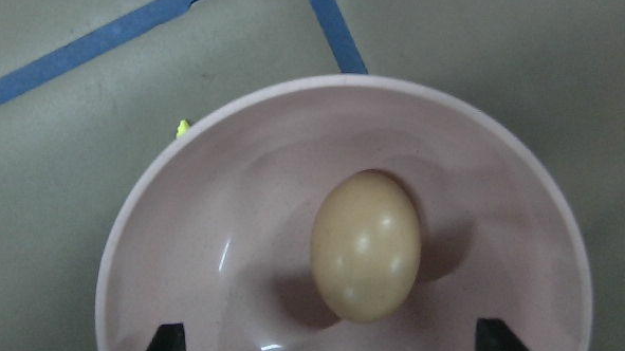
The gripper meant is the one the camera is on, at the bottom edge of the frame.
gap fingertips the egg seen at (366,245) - 3 cm
